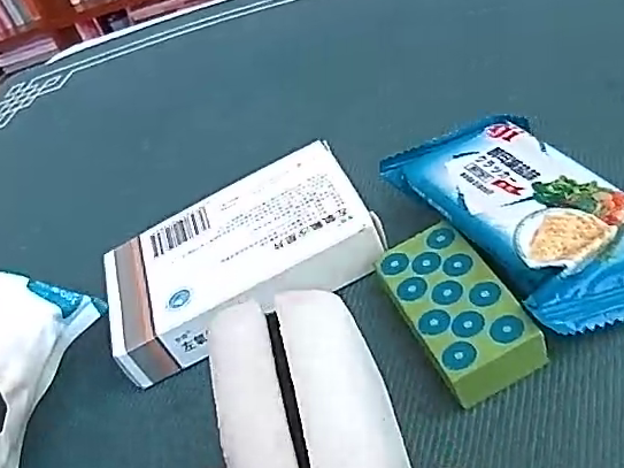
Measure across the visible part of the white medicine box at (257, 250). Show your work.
True size ≈ 10.1 cm
Endpoints: (111, 326), (360, 197)
Size in the image = √((360 − 111)² + (326 − 197)²) = 280 px
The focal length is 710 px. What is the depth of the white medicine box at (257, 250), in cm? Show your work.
Depth = focal length × true size / size in the image = 710 × 10.1 / 280 = 25.6 cm
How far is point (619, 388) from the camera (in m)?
0.182
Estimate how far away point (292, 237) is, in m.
0.243
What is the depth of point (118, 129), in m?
0.411
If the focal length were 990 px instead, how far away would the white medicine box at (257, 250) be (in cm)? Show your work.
Depth = focal length × true size / size in the image = 990 × 10.1 / 280 = 35.7 cm
